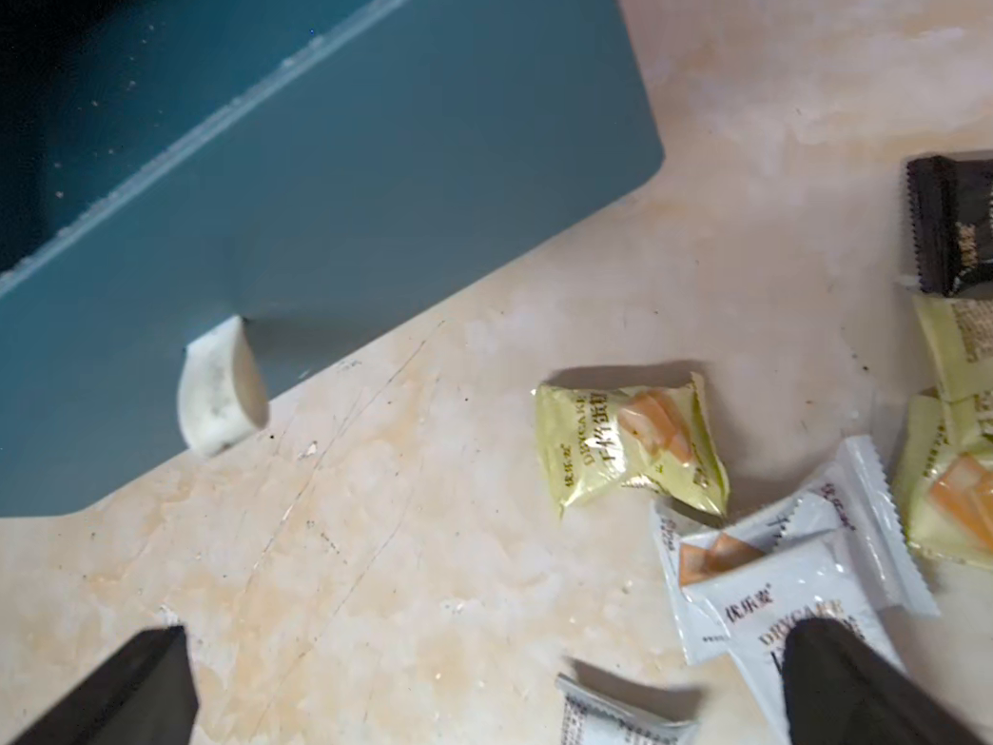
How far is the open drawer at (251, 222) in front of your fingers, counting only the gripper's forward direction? 4.2cm
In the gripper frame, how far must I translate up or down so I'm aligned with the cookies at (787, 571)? down 7.4cm
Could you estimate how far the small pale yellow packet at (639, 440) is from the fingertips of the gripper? 16.2cm
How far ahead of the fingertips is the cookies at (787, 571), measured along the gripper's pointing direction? 8.8cm
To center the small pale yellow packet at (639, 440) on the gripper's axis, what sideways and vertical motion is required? right 6.0cm; down 6.2cm
